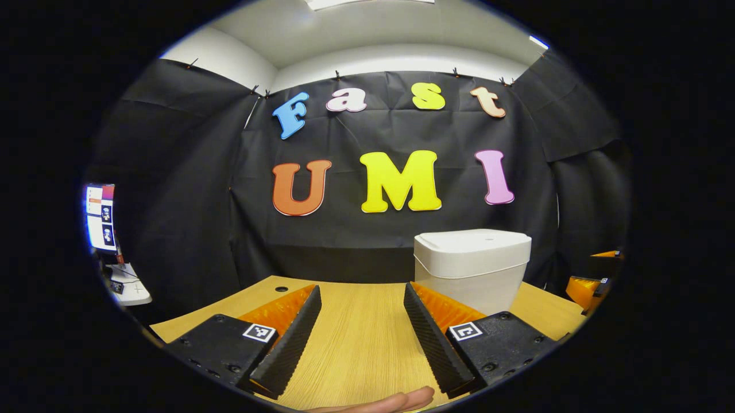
Q: For this image, determine the depth of the wooden desktop near (362,338).
A: 12.7 in.
Q: Of the two, pixel (343,236) and pixel (366,299), which one is farther back?
A: Pixel (343,236).
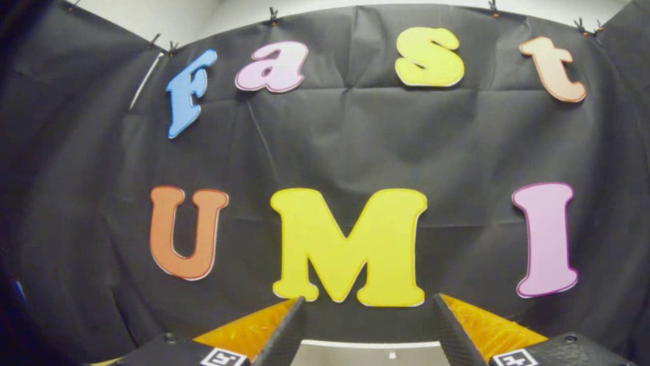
Q: For this image, determine the depth of pixel (586,259).
A: 13.4 in.
Q: Of the two, pixel (220,68) and pixel (380,314), which one is farther back?
A: Pixel (220,68).
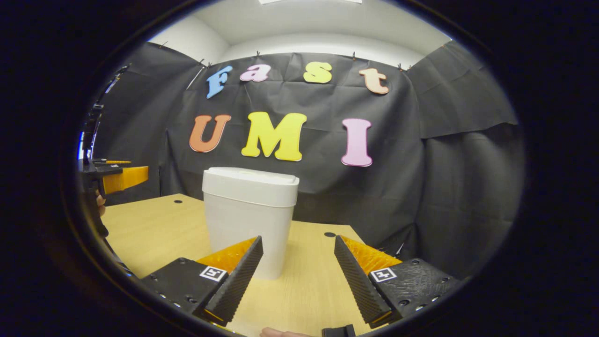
Q: For this image, determine the depth of pixel (384,76).
A: 27.3 in.
Q: Of the two, the lid near (252,179) and pixel (208,128), which one is farther back?
A: Pixel (208,128).
